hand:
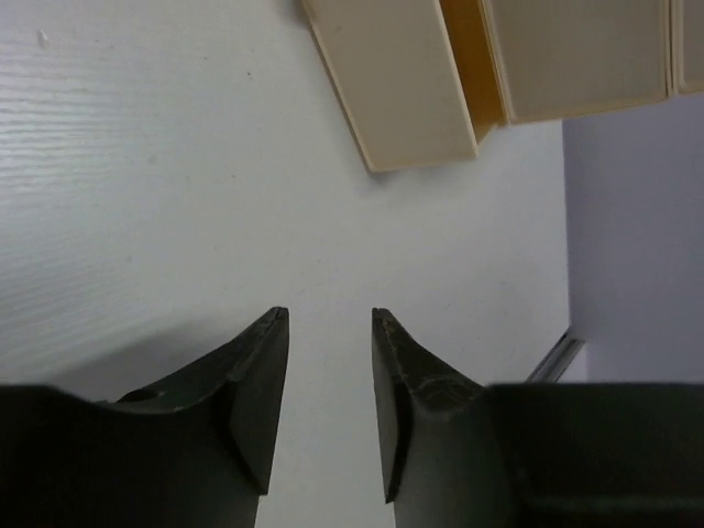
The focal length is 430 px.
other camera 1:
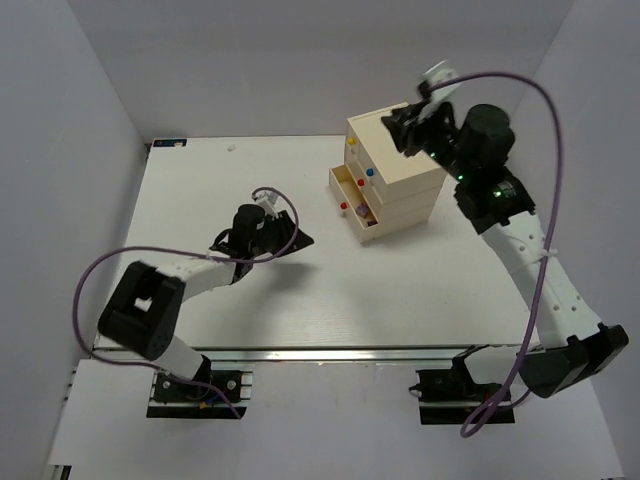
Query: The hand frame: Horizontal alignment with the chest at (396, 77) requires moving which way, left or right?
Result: right
